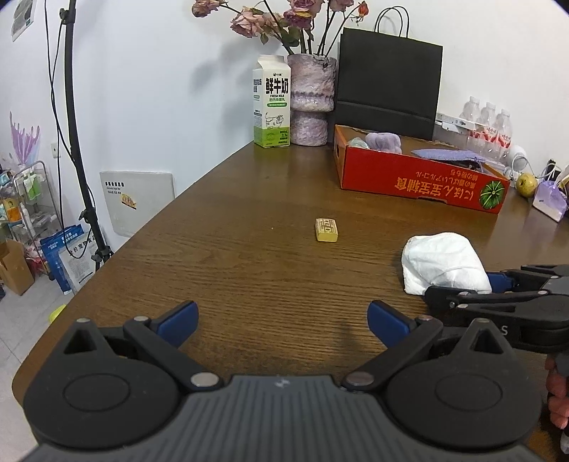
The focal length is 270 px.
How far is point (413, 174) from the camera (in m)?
0.374
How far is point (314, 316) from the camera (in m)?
0.196
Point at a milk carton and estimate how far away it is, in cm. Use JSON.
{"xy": [271, 74], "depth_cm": 52.9}
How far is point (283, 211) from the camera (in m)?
0.339
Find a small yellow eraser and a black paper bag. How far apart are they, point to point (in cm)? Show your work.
Small yellow eraser: at (326, 231), depth: about 27.7 cm
Black paper bag: at (388, 76), depth: about 51.6 cm
Difference in the image plane: about 43.3 cm
Depth difference = 51.6 - 27.7 = 23.9 cm
Total distance = sqrt(difference in the image plane^2 + depth difference^2) = sqrt(43.3^2 + 23.9^2) = 49.5 cm
